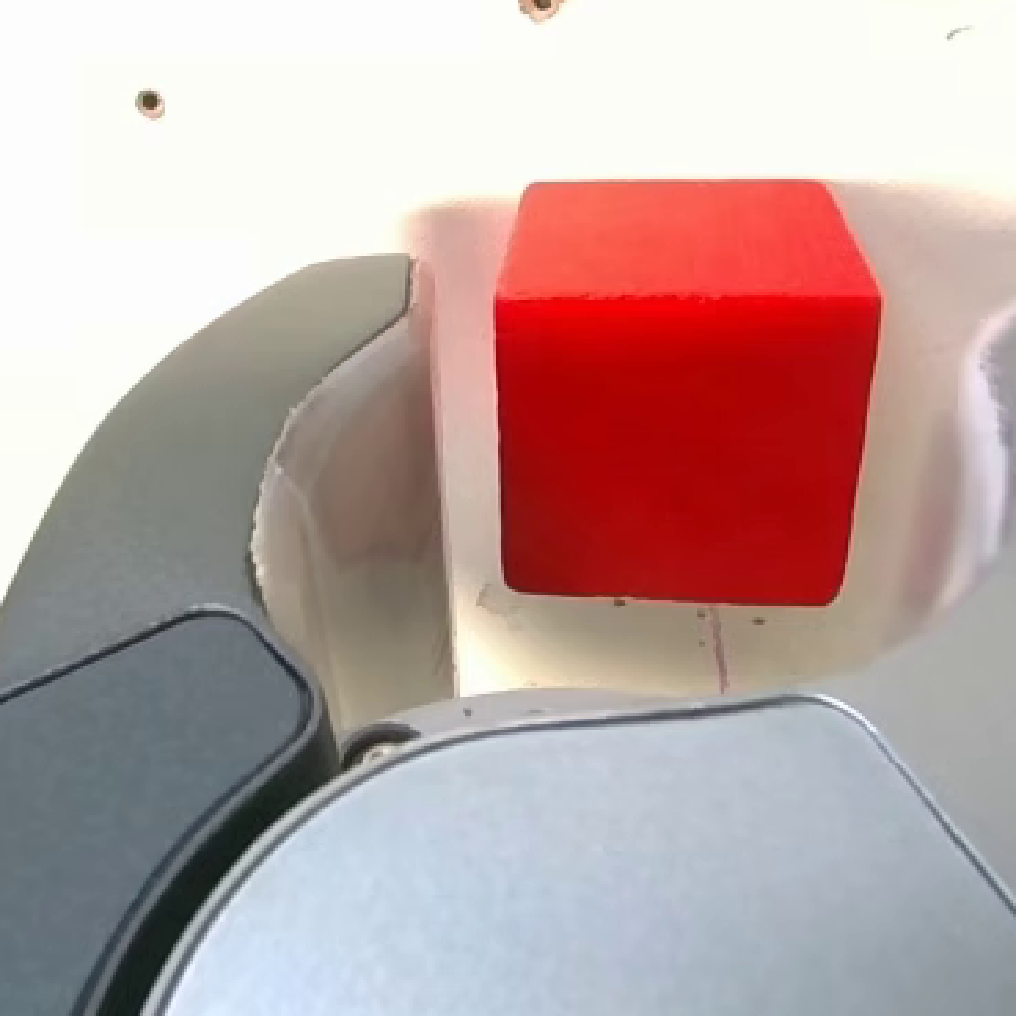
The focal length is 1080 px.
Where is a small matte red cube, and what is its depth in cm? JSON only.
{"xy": [689, 326], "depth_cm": 10.8}
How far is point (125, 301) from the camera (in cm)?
16.7
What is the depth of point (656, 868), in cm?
5.4
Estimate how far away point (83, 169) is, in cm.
15.9
